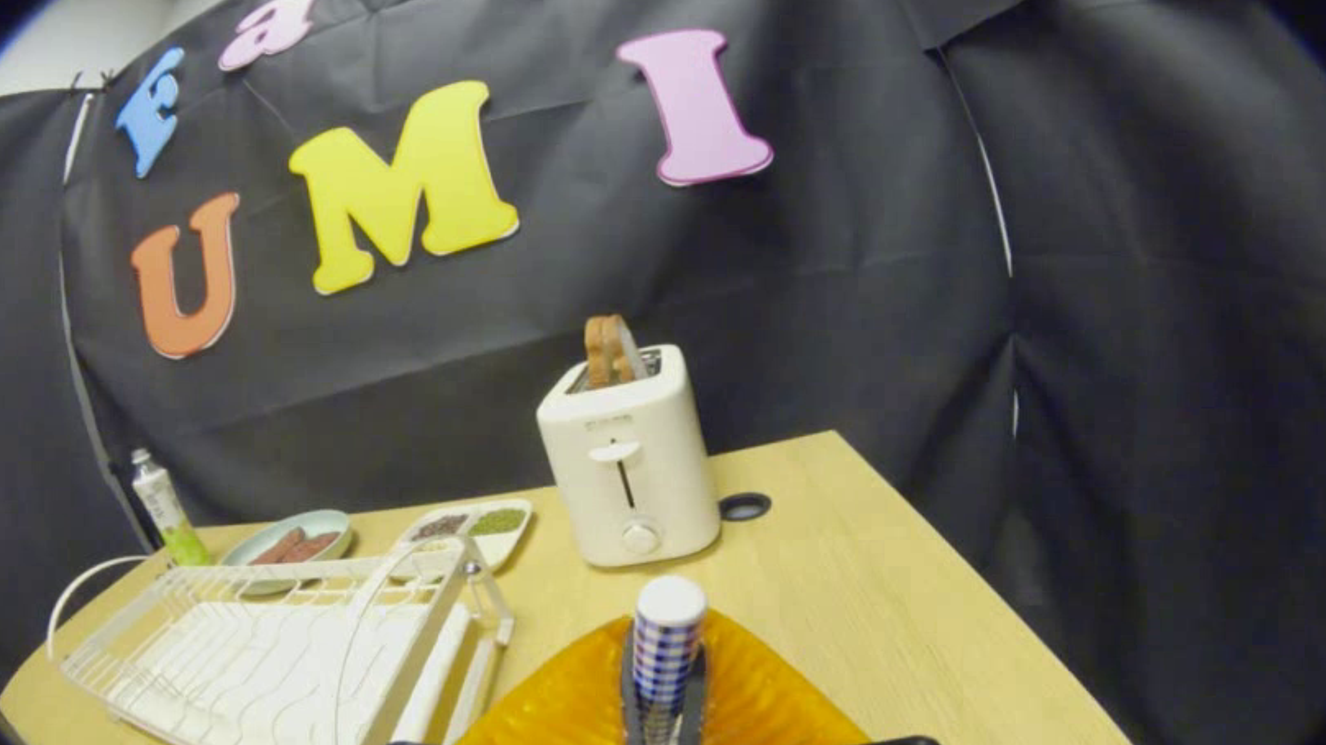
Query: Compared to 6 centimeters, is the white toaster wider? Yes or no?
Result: Yes
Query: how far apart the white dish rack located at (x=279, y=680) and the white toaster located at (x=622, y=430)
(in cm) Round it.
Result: Approx. 37 centimeters
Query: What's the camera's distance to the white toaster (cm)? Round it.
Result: Approx. 39 centimeters
